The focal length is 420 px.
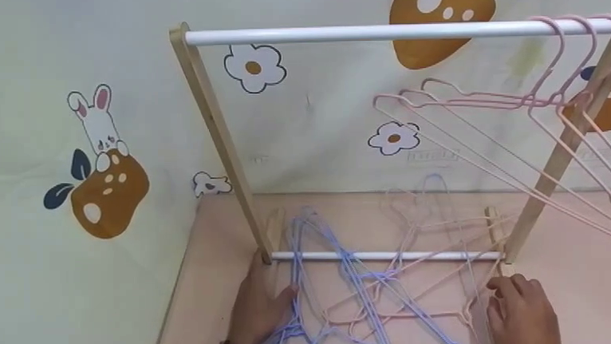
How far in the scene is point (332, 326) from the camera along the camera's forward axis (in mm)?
663

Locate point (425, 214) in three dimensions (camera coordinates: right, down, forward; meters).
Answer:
(0.233, 0.082, 0.788)

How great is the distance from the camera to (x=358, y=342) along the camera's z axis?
2.102 ft

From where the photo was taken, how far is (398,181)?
2.611 ft

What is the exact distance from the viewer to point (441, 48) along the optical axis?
535 millimetres

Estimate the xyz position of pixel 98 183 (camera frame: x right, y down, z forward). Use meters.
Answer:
(-0.256, 0.017, 0.544)

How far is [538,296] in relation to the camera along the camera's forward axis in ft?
1.803

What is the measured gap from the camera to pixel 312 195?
2.755ft

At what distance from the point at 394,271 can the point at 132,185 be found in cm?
43.4

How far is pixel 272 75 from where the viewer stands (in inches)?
23.88

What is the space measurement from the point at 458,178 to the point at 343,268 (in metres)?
0.290

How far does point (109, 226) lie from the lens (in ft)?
1.913

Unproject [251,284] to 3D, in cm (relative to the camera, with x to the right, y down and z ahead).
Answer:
(-8.9, 18.7, 68.9)

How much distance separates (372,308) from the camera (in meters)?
0.665
